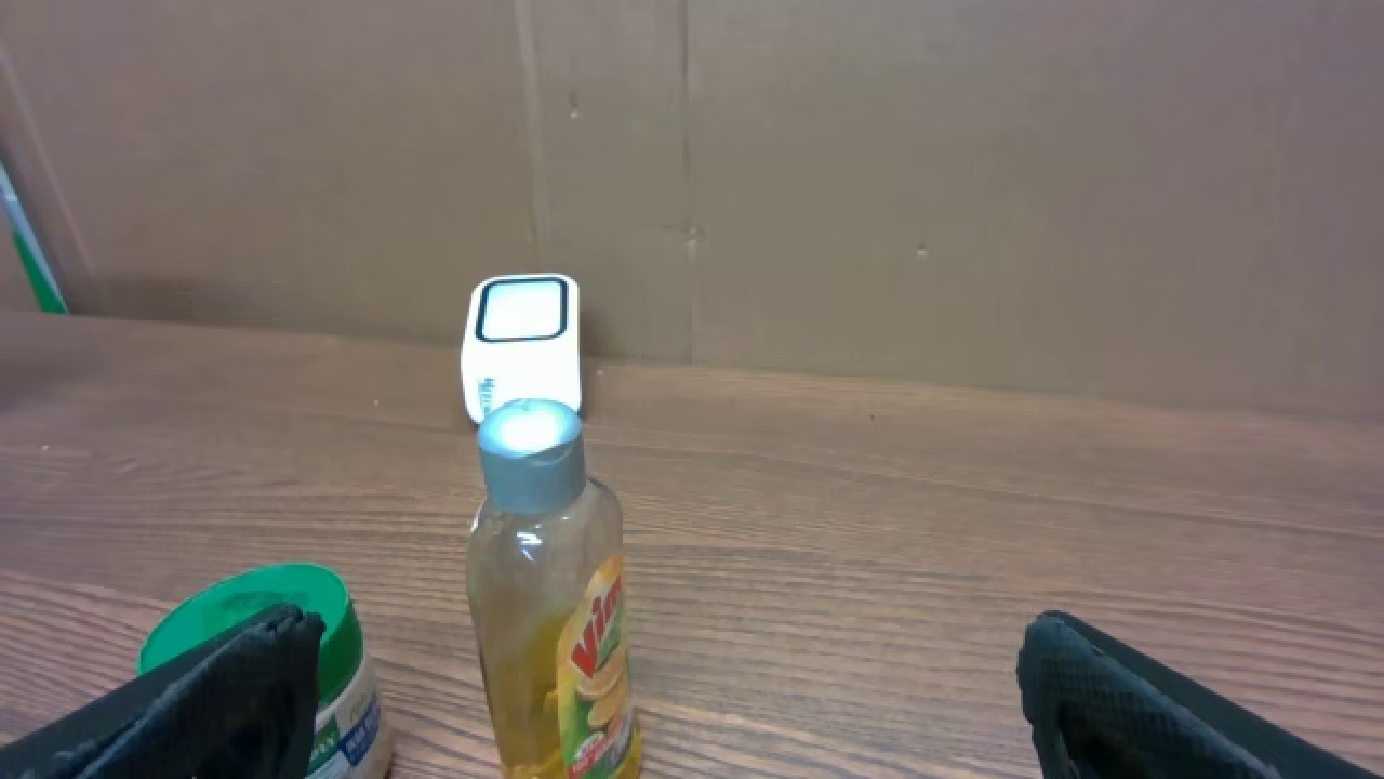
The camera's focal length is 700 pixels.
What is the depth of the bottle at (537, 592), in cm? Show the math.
Real span ≈ 4.7 cm
Endpoints: (470, 598), (621, 585)
Span in the image = √((621 - 470)² + (598 - 585)²) = 152 px
Distance = focal length · real span / span in the image = 700 · 4.7 / 152 = 21.6 cm
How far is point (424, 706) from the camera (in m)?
0.313
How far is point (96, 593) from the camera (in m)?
0.384
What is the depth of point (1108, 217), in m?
0.520
